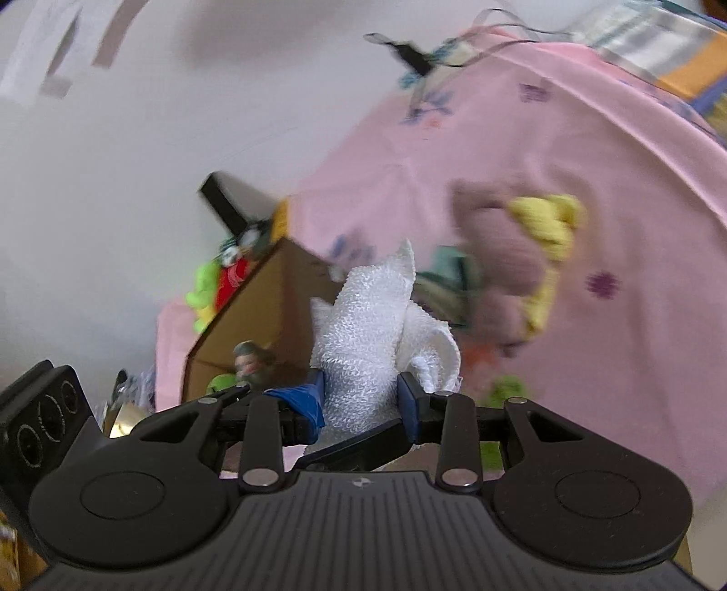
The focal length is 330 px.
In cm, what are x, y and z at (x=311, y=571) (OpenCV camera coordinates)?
(-0.7, 3.9, 3.5)

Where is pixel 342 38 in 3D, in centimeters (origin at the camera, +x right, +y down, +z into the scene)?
(-4.1, -50.5, 52.7)

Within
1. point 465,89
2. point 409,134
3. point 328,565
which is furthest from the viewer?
point 409,134

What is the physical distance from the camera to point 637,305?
0.595 ft

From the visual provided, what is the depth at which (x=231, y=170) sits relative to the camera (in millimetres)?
703

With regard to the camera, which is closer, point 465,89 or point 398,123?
point 465,89

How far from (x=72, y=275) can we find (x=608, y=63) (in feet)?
4.78

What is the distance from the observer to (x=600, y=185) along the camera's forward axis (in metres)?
0.23

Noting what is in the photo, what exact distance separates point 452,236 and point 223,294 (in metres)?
0.60

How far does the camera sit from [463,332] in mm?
279

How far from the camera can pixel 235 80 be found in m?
0.55

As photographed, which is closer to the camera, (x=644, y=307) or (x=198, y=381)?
(x=644, y=307)

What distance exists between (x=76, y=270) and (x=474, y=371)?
1144 mm

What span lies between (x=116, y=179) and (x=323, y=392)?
849 mm

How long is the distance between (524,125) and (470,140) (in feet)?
0.26

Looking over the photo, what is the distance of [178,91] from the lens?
537mm

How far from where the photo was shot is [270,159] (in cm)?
70.4

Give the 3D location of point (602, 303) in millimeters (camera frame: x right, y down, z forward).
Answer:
(176, 6, 205)

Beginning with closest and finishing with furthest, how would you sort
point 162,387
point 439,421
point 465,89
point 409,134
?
1. point 439,421
2. point 465,89
3. point 409,134
4. point 162,387

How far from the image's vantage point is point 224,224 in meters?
0.74

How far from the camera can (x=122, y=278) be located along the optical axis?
0.86 metres

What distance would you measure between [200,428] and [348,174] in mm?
592

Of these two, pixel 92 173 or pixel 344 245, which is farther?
pixel 92 173
